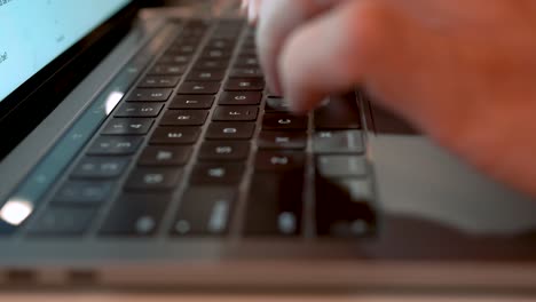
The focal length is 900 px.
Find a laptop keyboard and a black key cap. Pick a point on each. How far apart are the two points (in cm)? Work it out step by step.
Laptop keyboard: pixel (215, 157), depth ≈ 27.7 cm
Black key cap: pixel (135, 215), depth ≈ 24.7 cm
Gap across the image ≈ 2.6 cm
Depth gap = 27.7 - 24.7 = 3.0 cm
Straight-line distance = √(gap across the image² + depth gap²) = √(2.6² + 3.0²) = 4.0 cm
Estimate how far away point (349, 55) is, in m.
0.22
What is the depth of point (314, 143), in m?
0.28
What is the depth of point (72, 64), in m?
0.35
